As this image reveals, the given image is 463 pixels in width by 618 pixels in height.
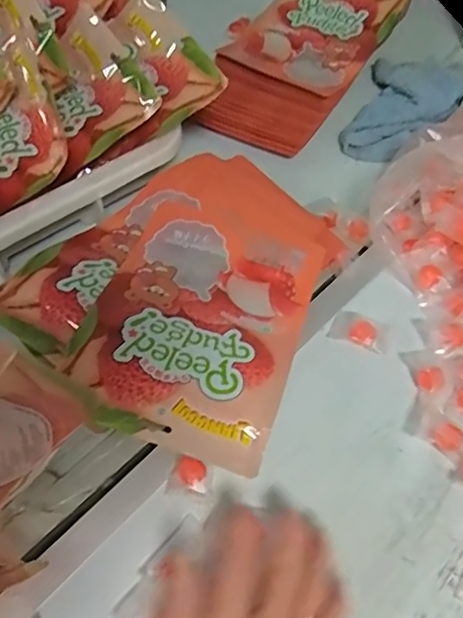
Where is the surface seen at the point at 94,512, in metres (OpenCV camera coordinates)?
(-0.096, 0.143, 0.382)

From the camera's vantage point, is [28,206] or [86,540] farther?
[28,206]

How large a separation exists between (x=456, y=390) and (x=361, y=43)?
0.46m

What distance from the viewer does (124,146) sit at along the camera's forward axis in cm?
48.3

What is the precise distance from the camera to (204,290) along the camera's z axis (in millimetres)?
446

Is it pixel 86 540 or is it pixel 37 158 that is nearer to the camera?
pixel 86 540

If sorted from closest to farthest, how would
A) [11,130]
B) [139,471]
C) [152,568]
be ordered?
[152,568] < [139,471] < [11,130]

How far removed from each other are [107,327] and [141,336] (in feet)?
0.09

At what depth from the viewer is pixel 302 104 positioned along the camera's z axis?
1.973ft

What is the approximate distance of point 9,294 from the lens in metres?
0.42

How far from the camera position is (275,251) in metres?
0.47

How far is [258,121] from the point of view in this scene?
582mm

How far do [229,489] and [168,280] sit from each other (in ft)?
0.56

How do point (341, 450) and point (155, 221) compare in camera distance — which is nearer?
point (341, 450)

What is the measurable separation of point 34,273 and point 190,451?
7.46 inches

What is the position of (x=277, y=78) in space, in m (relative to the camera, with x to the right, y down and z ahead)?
(0.054, -0.272, 0.623)

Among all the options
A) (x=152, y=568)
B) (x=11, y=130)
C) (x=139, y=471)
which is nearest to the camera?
(x=152, y=568)

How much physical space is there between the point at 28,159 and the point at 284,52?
1.217 feet

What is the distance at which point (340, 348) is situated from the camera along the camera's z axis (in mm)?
447

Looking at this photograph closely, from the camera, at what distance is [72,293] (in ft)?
1.38

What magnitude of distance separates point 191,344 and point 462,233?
255 mm

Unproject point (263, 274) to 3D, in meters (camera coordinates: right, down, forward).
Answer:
(0.028, -0.030, 0.460)

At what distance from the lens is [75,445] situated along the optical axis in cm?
41.0
